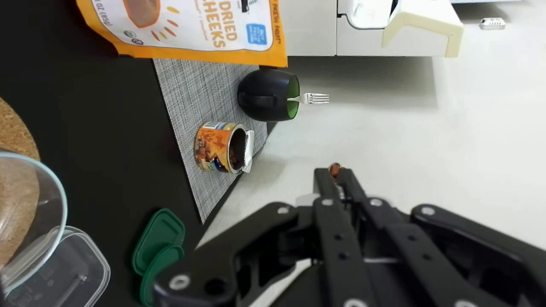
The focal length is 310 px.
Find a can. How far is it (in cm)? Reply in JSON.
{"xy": [213, 146], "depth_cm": 48.7}
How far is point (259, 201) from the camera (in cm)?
63.7
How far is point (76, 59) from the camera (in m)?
0.298
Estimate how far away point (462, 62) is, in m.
1.087
